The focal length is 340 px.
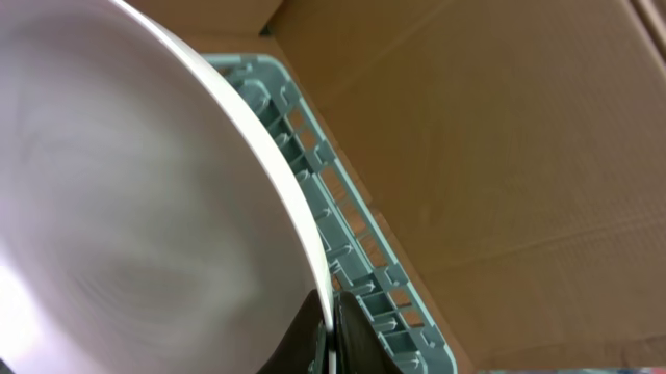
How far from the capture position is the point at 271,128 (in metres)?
0.457

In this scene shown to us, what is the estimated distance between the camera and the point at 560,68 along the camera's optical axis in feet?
1.297

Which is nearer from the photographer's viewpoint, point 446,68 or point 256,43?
point 446,68

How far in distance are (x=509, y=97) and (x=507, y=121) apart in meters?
0.031

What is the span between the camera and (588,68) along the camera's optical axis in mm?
382

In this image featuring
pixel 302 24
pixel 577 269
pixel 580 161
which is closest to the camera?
pixel 580 161

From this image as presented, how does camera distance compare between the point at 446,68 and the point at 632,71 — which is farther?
the point at 446,68

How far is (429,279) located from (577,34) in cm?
41.5

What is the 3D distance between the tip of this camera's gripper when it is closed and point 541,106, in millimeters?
438

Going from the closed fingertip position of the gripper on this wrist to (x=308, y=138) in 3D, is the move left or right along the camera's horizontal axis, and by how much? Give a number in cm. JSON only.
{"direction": "left", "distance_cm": 2.8}

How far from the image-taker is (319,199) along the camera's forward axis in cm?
44.0

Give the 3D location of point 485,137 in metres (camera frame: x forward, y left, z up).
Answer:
(0.468, -0.215, 0.067)

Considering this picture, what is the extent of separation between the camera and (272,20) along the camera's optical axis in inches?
23.72

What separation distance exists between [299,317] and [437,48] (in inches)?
18.61

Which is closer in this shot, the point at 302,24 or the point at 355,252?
the point at 355,252

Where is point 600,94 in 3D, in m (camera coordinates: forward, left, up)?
(0.383, -0.310, 0.105)

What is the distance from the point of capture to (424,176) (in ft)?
1.764

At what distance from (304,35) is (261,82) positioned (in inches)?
7.19

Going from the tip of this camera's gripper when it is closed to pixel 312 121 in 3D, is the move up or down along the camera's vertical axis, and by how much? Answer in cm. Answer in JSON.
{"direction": "up", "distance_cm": 11.7}

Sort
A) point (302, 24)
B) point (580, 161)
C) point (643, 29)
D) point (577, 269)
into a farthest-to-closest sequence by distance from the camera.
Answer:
point (302, 24) > point (577, 269) > point (580, 161) > point (643, 29)

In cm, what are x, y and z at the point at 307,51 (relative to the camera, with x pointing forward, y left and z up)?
(58.2, 4.0, 23.2)

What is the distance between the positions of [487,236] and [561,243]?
94mm

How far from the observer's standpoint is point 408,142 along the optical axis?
53.4 cm

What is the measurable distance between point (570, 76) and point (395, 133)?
0.235m

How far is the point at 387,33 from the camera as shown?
497 millimetres

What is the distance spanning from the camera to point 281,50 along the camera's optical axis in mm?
615

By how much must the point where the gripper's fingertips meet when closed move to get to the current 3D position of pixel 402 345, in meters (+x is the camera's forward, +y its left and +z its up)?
(0.343, -0.094, -0.174)
